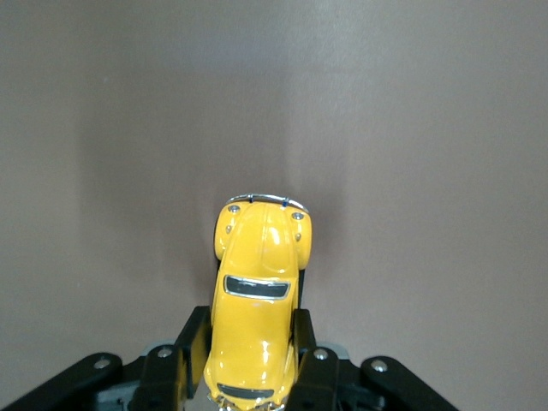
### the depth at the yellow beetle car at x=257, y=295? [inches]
5.8 in

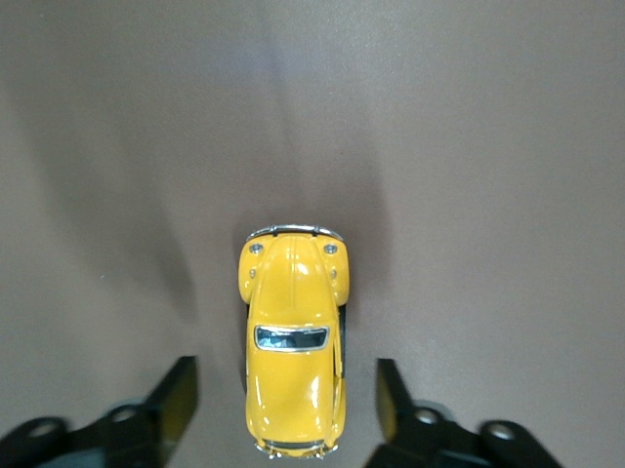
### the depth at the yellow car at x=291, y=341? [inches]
5.7 in

